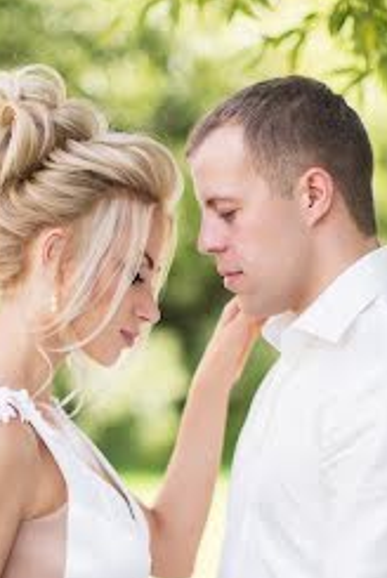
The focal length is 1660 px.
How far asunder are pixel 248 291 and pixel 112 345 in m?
0.36

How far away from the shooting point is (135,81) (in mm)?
21753

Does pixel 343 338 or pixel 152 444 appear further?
pixel 152 444

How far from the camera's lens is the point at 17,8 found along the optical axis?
21.9 metres

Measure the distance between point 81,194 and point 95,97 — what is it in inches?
732

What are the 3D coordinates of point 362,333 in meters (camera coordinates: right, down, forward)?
(0.31, 0.08, 3.08)

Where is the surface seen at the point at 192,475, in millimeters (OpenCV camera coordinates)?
(-2, 438, 3887)

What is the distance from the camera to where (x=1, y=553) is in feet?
10.1

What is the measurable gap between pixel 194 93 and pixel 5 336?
19.1 meters

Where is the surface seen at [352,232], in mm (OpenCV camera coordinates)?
(307, -108, 3236)

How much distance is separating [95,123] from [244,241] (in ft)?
1.47

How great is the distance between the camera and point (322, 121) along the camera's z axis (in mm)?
3188

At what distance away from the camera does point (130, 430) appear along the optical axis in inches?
855

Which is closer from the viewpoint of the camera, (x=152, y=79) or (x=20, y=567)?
(x=20, y=567)

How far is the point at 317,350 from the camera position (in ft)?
10.4

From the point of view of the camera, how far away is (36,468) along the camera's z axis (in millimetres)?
3178

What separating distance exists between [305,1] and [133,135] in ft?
51.3

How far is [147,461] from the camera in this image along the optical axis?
2279 cm

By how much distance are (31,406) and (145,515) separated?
652mm

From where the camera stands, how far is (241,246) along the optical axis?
320 cm

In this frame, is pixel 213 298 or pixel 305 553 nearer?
pixel 305 553
